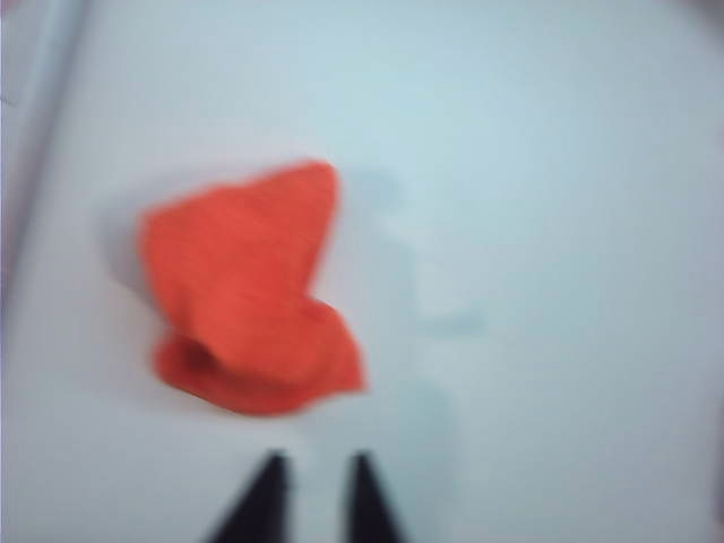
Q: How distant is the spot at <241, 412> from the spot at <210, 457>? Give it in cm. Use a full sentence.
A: Measured in 3D, the distance from the spot at <210, 457> to the spot at <241, 412> is 3.4 cm.
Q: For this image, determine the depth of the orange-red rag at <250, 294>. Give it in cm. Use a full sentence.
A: From where the picture was taken, the orange-red rag at <250, 294> is about 27.7 cm away.
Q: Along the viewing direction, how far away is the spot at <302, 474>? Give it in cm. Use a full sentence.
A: In this image, the depth of the spot at <302, 474> is roughly 34.0 cm.
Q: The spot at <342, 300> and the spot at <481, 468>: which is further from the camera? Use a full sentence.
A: Out of the spot at <342, 300> and the spot at <481, 468>, the one further from the camera is the spot at <481, 468>.
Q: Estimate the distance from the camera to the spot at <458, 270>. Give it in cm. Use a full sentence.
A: The spot at <458, 270> appears at a camera distance of 38.7 cm.
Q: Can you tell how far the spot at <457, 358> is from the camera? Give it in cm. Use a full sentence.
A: The distance between the camera and the spot at <457, 358> comes out to 39.3 cm.
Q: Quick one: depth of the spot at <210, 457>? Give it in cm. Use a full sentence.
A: The z-distance from the camera to the spot at <210, 457> is 31.3 cm.
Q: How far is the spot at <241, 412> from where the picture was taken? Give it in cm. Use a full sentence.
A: Judging by eye, the spot at <241, 412> is 31.0 cm from the camera.
